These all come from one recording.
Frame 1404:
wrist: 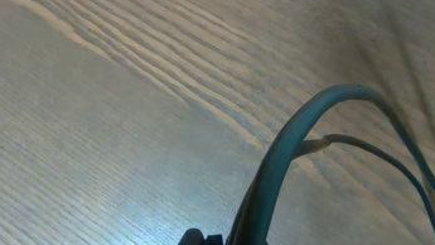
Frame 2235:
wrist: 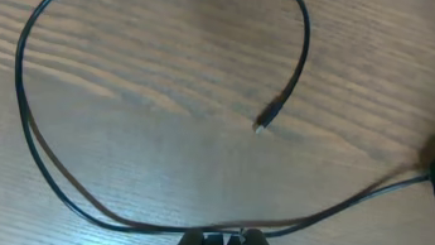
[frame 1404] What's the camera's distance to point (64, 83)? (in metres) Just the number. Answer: 0.365
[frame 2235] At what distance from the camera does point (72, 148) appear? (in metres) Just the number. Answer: 0.337
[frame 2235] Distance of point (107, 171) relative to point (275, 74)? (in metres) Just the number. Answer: 0.162
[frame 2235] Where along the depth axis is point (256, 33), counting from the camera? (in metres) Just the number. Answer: 0.351
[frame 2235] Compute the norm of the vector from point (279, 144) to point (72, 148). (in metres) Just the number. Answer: 0.172
